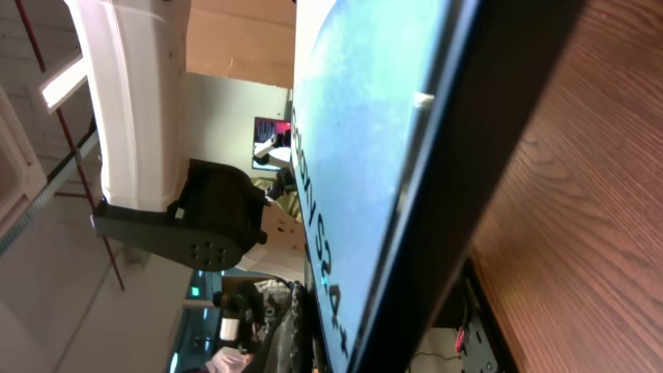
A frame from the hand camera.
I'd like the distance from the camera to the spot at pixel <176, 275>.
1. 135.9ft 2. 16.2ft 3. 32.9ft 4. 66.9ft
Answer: 2
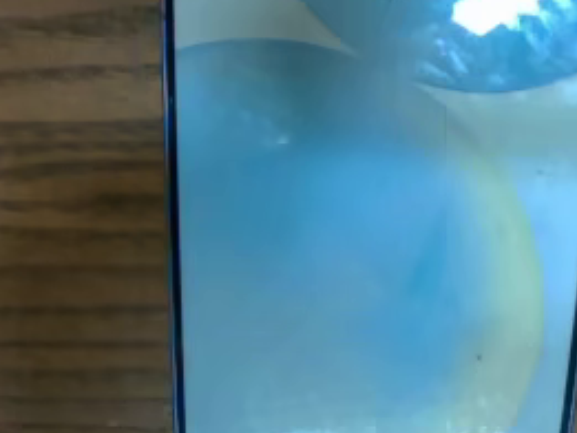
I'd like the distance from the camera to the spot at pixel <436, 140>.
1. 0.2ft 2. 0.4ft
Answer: 2
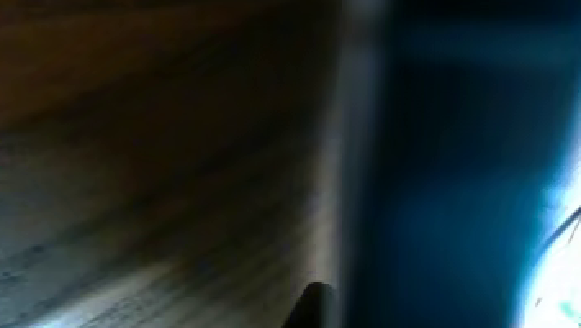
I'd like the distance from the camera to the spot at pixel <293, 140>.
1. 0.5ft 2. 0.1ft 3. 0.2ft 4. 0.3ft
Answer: 4
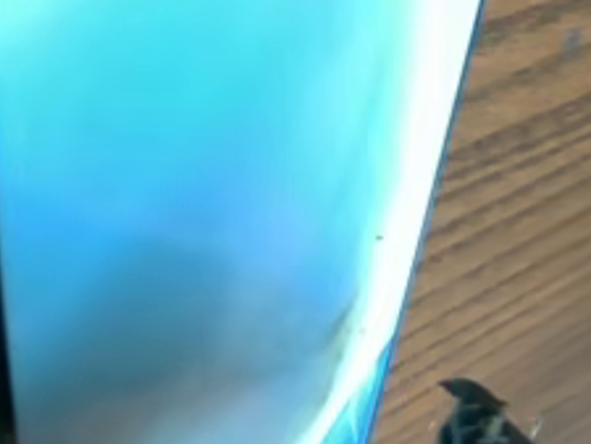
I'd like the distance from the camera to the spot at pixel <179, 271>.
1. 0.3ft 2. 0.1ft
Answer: 1
